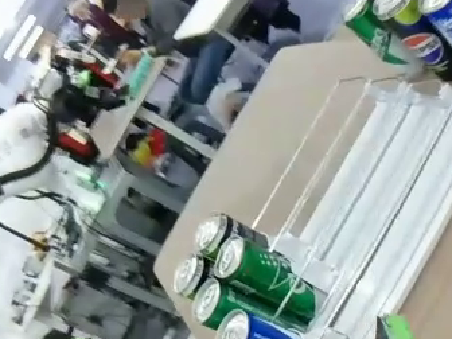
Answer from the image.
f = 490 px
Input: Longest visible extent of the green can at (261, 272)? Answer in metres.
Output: 0.131
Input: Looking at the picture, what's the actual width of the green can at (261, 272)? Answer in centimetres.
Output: 5.4
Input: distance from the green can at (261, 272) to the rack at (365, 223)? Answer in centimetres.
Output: 15.1
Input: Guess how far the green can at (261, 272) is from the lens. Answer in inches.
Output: 20.2
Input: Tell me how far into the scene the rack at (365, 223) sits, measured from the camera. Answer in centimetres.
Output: 58.2
